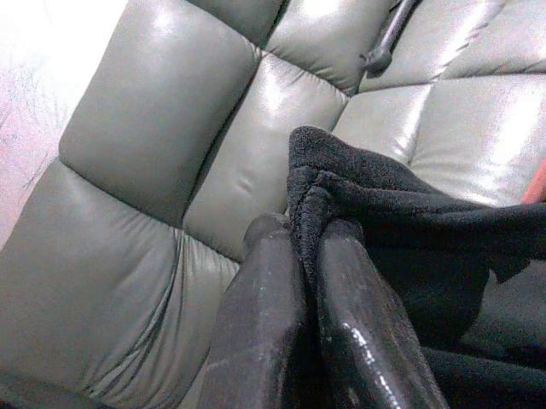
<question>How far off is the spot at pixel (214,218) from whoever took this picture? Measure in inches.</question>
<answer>Maybe 34.6 inches.</answer>
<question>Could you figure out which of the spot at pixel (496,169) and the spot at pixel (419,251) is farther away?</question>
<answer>The spot at pixel (496,169), by depth.</answer>
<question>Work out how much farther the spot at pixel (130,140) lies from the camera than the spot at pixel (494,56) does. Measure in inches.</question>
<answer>Roughly 11.7 inches.</answer>
